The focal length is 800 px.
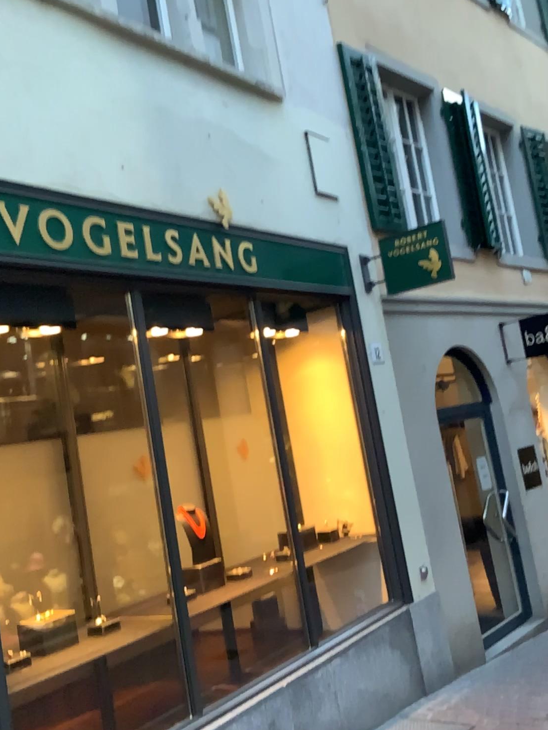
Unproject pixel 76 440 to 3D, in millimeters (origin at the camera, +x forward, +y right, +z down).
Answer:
(4607, -1131, 427)

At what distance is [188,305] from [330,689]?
247cm

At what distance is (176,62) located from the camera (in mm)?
4846

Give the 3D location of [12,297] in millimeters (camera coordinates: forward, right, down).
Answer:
(3731, -1217, -313)

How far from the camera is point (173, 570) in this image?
14.5 ft

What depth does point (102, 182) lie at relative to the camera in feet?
13.6

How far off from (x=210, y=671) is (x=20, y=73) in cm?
331

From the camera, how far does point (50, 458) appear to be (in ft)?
14.9

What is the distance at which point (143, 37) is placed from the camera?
4642 millimetres

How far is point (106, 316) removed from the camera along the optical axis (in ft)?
13.8

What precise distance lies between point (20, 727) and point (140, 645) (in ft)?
2.13

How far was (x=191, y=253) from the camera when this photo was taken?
15.2 feet

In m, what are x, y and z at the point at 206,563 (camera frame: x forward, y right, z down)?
(4.83, -0.40, 1.18)

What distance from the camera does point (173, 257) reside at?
4.52 m

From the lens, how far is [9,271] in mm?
3611
